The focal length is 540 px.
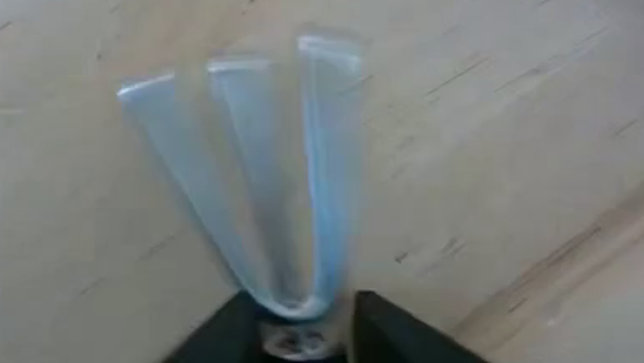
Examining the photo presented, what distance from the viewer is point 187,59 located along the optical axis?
107 millimetres

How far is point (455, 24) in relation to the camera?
0.12m

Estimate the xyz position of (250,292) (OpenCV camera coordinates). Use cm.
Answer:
(-1.3, 2.0, 9.7)

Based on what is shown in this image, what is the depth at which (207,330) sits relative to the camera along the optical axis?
82mm

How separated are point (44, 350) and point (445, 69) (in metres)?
0.10

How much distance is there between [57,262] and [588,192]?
0.365 feet

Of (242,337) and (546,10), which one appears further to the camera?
(546,10)

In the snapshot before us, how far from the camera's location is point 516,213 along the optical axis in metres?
0.12

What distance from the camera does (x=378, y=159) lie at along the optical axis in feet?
0.38

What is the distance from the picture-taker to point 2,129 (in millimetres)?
105

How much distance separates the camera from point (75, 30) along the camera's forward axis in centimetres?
11.0

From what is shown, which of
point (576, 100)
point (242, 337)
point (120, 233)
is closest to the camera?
point (242, 337)

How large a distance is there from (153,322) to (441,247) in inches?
2.37

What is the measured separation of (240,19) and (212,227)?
4.3cm

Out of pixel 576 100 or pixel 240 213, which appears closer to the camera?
pixel 240 213

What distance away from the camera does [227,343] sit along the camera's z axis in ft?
0.26

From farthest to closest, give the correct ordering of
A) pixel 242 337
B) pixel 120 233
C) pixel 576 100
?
pixel 576 100, pixel 120 233, pixel 242 337

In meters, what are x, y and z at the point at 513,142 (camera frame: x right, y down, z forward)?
(0.040, -0.008, 0.120)

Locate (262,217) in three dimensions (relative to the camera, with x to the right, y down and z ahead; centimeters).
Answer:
(-1.2, 0.7, 10.3)

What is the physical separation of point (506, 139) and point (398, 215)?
28mm

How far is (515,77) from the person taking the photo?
12.2 centimetres

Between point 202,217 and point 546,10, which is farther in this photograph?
point 546,10

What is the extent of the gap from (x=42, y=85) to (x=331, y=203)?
0.06 metres
